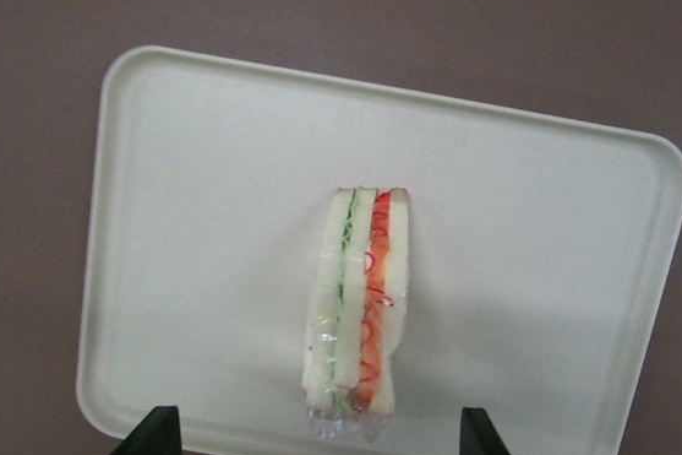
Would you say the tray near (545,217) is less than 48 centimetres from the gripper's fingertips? yes
